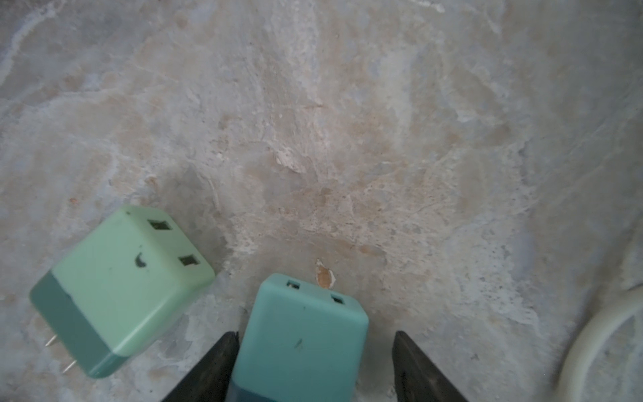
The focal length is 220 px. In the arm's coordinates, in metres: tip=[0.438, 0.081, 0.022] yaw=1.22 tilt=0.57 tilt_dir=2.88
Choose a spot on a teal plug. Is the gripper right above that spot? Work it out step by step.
Teal plug: at (302, 323)
Where the gripper would land: (307, 345)
Offset right in the image ≈ 0.000 m
Offset up in the image ≈ 0.015 m
Image right, in the arm's axes = (cos(yaw), sin(yaw)) = (cos(1.22), sin(1.22)) = (0.344, 0.939)
Image up, in the arm's axes = (-sin(yaw), cos(yaw)) = (-0.939, 0.344)
Move = offset right · image right + offset up · image up = 0.000 · (0.344, 0.939) + 0.015 · (-0.939, 0.344) = (-0.014, 0.005) m
Target = tip + move = (0.438, 0.081) + (-0.014, 0.005) = (0.424, 0.086) m
Length of the move = √((-0.014)² + 0.005²) = 0.015 m
Lined up (within 0.02 m)? 0.015 < 0.02, so yes
